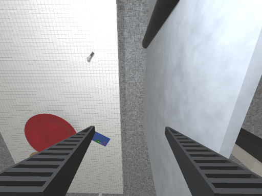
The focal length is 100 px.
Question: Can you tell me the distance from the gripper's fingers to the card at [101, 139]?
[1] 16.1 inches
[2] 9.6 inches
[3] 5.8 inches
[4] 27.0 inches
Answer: 1

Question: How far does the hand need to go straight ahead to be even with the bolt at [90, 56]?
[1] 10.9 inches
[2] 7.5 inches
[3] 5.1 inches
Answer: 1

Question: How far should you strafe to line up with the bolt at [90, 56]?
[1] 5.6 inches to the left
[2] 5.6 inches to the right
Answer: 1

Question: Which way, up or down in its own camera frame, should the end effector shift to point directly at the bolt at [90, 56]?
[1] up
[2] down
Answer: 1

